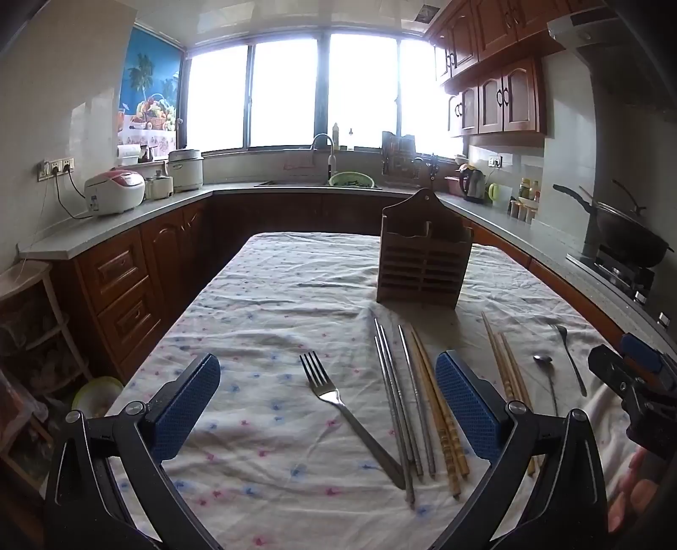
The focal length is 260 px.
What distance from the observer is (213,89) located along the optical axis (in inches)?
71.30

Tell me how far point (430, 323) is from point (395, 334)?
67mm

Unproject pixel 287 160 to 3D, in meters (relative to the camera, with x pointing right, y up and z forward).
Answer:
(-0.302, 0.933, 1.924)

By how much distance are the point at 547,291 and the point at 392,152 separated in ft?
5.146

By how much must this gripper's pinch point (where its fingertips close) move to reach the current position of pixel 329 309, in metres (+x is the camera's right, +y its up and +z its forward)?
(0.006, -0.014, 0.264)

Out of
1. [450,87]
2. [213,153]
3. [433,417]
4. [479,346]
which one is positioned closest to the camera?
[433,417]

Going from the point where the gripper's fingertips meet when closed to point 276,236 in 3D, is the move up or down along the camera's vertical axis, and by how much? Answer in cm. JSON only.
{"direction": "up", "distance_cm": 15.2}

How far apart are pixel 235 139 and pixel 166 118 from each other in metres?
0.715

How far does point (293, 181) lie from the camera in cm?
197.9

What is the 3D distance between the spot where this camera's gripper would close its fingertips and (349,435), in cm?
13.1

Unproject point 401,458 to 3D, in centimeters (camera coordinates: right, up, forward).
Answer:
(6.5, -15.5, 17.8)

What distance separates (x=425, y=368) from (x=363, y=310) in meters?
0.141

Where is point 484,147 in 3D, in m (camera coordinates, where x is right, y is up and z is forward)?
(1.294, 1.061, 1.646)

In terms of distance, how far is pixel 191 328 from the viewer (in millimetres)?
333

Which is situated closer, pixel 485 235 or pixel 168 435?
pixel 168 435

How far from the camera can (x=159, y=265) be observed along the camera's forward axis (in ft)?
3.465

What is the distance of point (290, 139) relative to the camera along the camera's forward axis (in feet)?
6.696

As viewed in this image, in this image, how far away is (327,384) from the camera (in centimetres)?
26.1

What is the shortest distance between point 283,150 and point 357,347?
1.963 metres

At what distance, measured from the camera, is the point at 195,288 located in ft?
4.652

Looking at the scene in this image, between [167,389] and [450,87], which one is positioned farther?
[450,87]

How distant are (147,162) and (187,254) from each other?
2.824 ft

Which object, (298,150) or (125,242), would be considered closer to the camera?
(125,242)

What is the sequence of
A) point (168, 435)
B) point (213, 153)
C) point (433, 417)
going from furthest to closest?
point (213, 153) → point (433, 417) → point (168, 435)

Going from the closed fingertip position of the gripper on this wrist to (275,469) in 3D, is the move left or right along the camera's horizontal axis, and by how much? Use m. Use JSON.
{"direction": "left", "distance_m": 0.040}

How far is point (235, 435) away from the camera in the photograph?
19.2 cm

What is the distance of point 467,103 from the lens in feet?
4.355
